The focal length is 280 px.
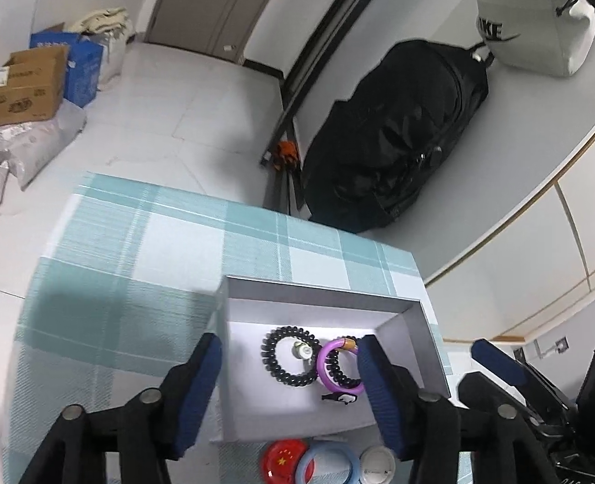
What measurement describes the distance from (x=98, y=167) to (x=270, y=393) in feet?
3.022

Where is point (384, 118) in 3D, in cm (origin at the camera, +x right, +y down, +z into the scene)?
(14.3, -20.6, 41.9)

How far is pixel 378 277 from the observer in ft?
1.099

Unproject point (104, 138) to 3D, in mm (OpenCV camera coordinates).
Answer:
(-711, -409, 825)

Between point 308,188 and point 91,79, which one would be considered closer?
point 308,188

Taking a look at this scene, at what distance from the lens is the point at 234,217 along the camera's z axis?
286mm

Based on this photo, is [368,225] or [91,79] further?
[91,79]

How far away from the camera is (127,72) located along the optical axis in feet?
3.936

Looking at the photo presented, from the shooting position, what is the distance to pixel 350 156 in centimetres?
48.9

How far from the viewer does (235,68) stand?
1.884 metres

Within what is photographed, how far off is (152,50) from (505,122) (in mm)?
2239

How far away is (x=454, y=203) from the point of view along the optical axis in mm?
446

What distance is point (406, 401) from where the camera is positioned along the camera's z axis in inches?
2.73

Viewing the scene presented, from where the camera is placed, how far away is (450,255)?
433 mm

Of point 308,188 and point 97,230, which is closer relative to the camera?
point 97,230

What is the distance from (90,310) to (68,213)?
0.097m

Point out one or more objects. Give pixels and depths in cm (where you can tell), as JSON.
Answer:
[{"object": "white badge", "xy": [376, 468], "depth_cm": 17.4}, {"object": "grey open box", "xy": [422, 349], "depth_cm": 22.3}, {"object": "purple ring", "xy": [325, 374]}, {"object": "blue ring", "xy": [325, 454]}, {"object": "small penguin charm", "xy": [339, 398], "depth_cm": 19.8}, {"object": "red badge", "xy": [280, 461], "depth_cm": 14.8}]

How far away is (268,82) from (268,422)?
2.259 meters
